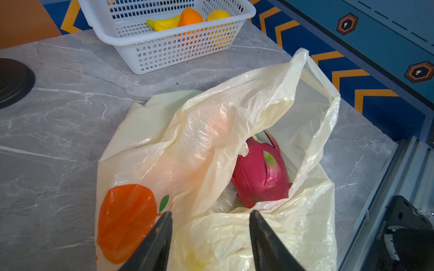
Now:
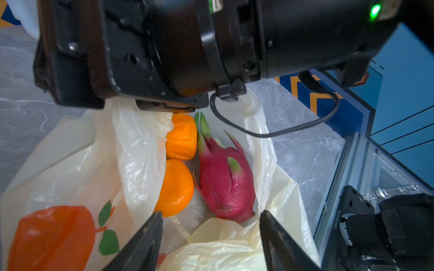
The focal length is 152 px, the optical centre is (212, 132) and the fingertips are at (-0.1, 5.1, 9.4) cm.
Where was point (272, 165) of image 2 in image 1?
[311, 163]
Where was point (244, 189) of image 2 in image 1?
[278, 184]
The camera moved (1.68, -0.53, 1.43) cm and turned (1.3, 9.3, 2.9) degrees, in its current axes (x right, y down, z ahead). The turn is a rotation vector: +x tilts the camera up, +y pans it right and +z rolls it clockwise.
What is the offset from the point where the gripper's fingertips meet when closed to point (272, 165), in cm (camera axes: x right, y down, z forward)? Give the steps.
In image 1: (311, 163)
Lens distortion: small
With the camera's turn undone = (311, 163) rotated by (-1.3, -9.3, -2.9) degrees = (281, 160)
Disparity in x = 281 − 272 = 9 px, too small to triangulate
Estimated depth ≈ 18.3 cm
Right of the camera ≈ 7.3 cm
Down from the camera ≈ 3.7 cm
From the fingertips = (right, down, depth) − fingertips = (7.3, 3.7, 18.3) − (-0.1, 5.1, 9.4) = (7.4, -1.4, 8.9) cm
Between the fingers? no
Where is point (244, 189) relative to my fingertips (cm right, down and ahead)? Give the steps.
In image 1: (278, 184)
Lens distortion: small
With the camera's turn undone = (278, 184) rotated by (-1.3, -9.3, -2.9) degrees = (253, 182)
Disparity in x = 253 − 244 = 9 px, too small to triangulate
Estimated depth ≈ 20.5 cm
Right of the camera ≈ 4.4 cm
Down from the camera ≈ 7.1 cm
From the fingertips = (right, down, depth) − fingertips = (4.4, 7.1, 20.5) − (-0.1, 5.1, 9.4) = (4.5, 2.0, 11.1) cm
Between the fingers? no
